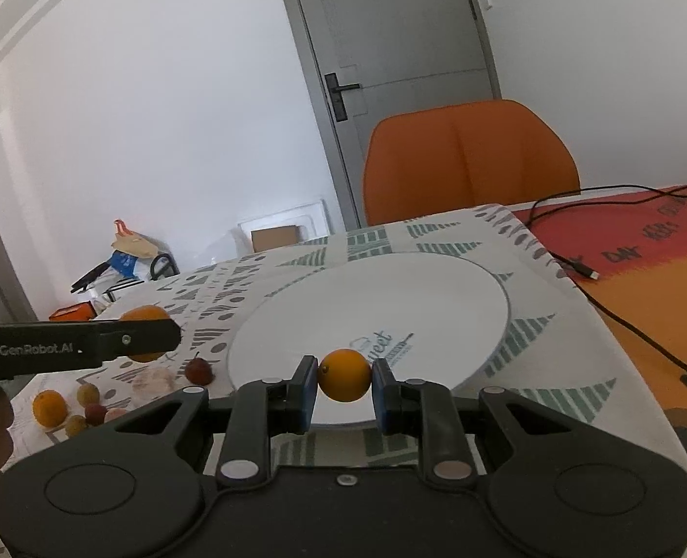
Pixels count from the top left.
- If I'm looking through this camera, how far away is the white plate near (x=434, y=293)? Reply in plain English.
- About 11.7 inches from the camera.
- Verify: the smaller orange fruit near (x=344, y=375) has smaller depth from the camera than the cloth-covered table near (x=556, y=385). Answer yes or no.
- yes
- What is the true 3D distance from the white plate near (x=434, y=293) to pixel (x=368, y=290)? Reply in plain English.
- Close to 2.5 inches.
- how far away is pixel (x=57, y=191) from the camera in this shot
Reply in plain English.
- Its depth is about 70.7 inches.
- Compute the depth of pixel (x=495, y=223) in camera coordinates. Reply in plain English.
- Looks like 16.9 inches.
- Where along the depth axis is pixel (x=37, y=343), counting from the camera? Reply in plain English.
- I'd say 3.9 inches.
